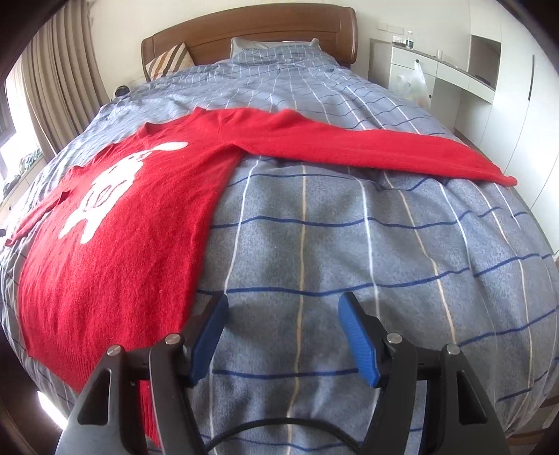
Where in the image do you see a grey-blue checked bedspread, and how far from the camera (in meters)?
(349, 245), 0.142 meters

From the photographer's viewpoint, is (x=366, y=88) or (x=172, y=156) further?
(x=366, y=88)

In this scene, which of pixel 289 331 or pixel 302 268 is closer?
pixel 289 331

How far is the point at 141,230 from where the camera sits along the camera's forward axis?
151 mm

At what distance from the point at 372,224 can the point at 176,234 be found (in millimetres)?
146

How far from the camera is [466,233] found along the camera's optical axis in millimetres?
134

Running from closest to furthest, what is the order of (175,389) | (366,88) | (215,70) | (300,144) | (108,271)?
(175,389), (108,271), (300,144), (366,88), (215,70)

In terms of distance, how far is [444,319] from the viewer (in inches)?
3.94

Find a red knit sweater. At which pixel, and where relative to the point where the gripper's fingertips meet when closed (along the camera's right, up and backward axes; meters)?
(146, 210), offset (-0.123, 0.063, -0.035)

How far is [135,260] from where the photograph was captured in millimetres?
135

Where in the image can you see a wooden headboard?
(253, 35)

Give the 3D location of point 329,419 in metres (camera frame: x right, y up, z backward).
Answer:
(0.025, -0.096, -0.084)

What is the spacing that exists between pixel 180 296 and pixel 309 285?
0.080 metres

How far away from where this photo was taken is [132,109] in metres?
0.651

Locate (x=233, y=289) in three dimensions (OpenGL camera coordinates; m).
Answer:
(-0.030, -0.030, -0.127)

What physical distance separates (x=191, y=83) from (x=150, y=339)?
48.24 inches

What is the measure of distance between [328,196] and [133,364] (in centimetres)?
16.6

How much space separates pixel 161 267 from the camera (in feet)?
0.433

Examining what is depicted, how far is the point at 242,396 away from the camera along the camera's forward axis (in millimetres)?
95

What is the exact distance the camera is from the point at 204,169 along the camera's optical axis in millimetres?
201
